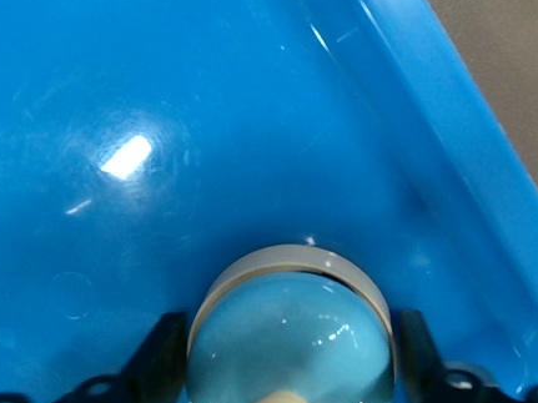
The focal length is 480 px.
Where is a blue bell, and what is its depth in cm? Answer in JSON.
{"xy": [291, 358], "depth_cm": 11.9}
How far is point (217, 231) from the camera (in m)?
0.151
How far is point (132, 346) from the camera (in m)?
0.158
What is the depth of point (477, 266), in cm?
14.7
